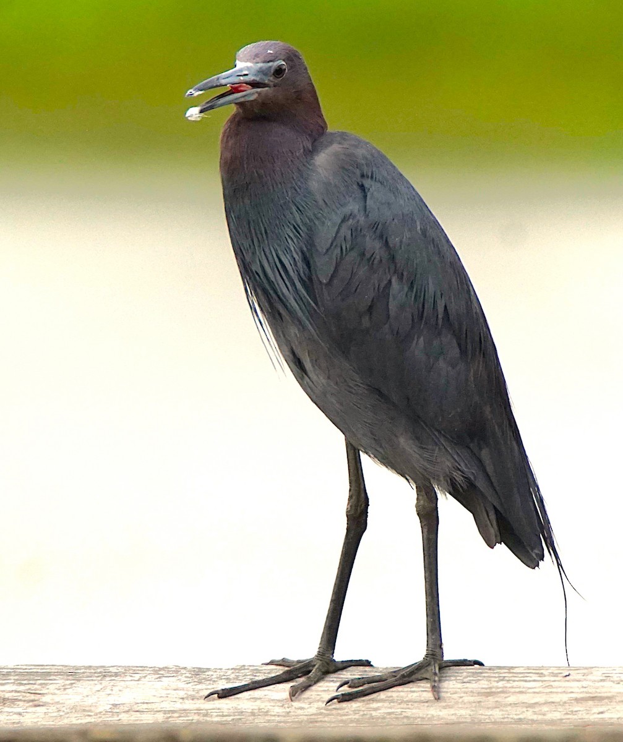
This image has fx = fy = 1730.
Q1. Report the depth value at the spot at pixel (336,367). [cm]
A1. 105.7 centimeters

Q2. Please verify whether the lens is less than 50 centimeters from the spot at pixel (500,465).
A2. no

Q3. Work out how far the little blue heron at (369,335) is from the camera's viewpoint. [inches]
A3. 41.5 inches

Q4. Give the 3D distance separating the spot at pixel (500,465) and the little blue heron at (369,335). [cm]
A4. 13.0 centimeters

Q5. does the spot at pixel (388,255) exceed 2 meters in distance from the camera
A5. no

